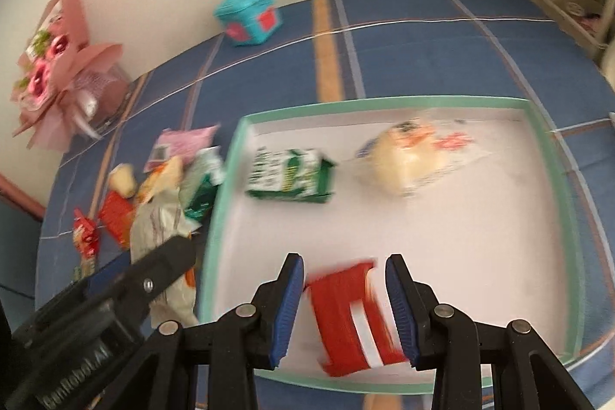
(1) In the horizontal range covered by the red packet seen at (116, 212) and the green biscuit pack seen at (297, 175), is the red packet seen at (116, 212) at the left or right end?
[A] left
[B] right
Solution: A
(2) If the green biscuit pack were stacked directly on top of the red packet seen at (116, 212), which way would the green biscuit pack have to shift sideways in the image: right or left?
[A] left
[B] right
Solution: A
